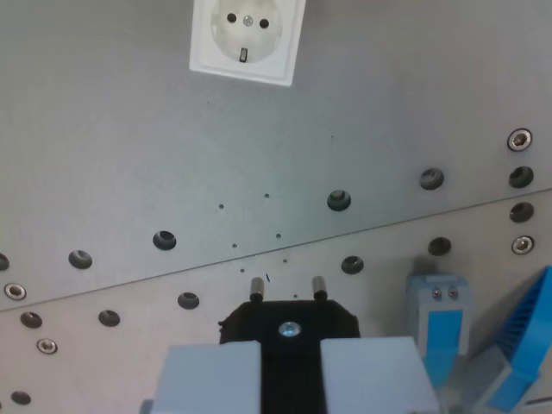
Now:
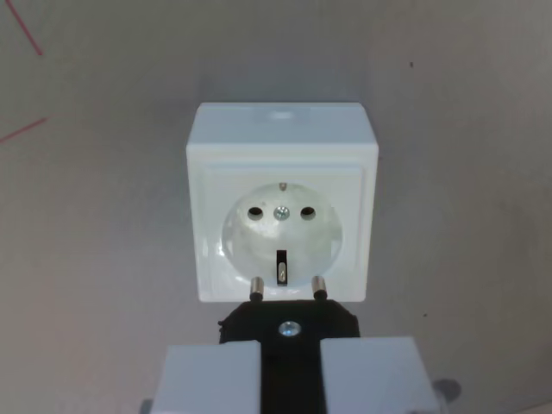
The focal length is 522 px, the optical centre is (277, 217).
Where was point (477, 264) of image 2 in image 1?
[370, 101]
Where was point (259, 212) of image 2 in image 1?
[234, 19]
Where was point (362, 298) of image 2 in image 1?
[289, 85]
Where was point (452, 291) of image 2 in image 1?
[352, 119]
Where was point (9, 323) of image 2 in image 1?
[48, 98]
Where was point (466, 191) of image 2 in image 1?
[367, 44]
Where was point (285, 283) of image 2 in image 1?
[244, 61]
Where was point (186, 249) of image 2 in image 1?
[180, 59]
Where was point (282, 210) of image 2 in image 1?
[248, 19]
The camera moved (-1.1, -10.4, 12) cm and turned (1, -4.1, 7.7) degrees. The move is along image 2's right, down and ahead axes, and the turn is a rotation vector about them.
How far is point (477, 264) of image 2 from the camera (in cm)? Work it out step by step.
Match in image 1: (370, 101)
Lens distortion: small
Without the rotation = (370, 101) rotated by (-1, 4.1, -7.7) degrees = (392, 95)
Disparity in y = 95 − 264 = -169 px
Pixels from centre = 95 − 217 = -122 px
Depth = (focal length × move down − pixels from centre × move ahead) / disparity = (522 × (-10.4) − (-122) × 12) / (-169) = (-5428.8 − (-1464)) / (-169) = -3964.8 / (-169) = 23.5 cm
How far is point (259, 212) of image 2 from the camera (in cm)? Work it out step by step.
Match in image 1: (234, 19)
Lens distortion: small
Without the rotation = (234, 19) rotated by (-1, 4.1, -7.7) degrees = (246, 35)
Disparity in y = 35 − 212 = -177 px
Pixels from centre = 35 − 217 = -182 px
Depth = (focal length × move down − pixels from centre × move ahead) / disparity = (522 × (-10.4) − (-182) × 12) / (-177) = (-5428.8 − (-2184)) / (-177) = -3244.8 / (-177) = 18.3 cm
